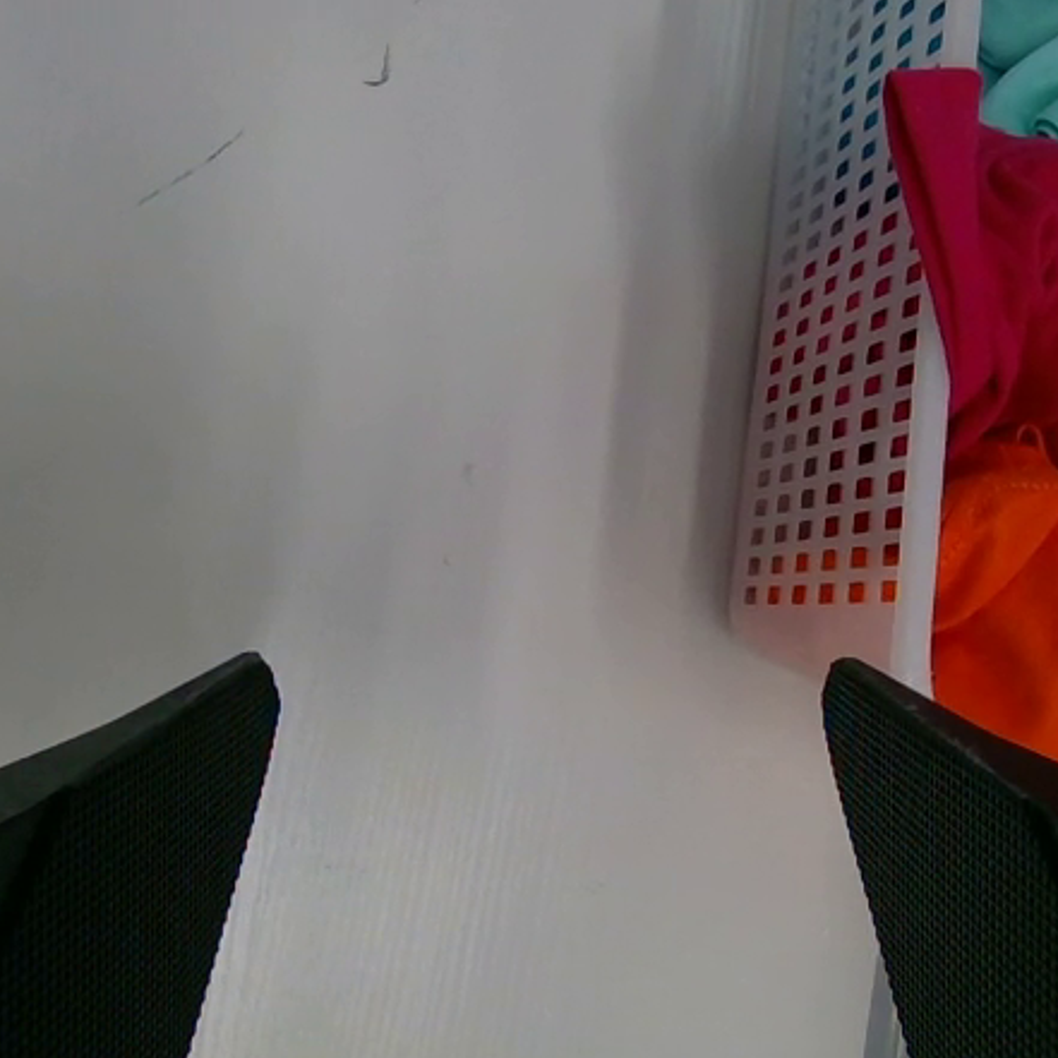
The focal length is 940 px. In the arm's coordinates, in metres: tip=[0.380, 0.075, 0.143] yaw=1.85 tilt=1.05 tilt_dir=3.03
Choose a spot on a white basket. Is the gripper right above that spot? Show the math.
White basket: at (848, 416)
Where the gripper would land: (289, 653)
Offset right in the picture ~ 0.151 m
Offset up in the picture ~ 0.072 m
Picture right, in the arm's axes = (cos(yaw), sin(yaw)) = (cos(1.85), sin(1.85)) = (-0.276, 0.961)
Picture up, in the arm's axes = (-sin(yaw), cos(yaw)) = (-0.961, -0.276)
Move = offset right * picture right + offset up * picture up = 0.151 * (-0.276, 0.961) + 0.072 * (-0.961, -0.276) = (-0.111, 0.125) m
Target = tip + move = (0.380, 0.075) + (-0.111, 0.125) = (0.269, 0.200) m
Length of the move = sqrt((-0.111)**2 + 0.125**2) = 0.167 m
Lined up (within 0.02 m)? 0.167 >= 0.02, so no
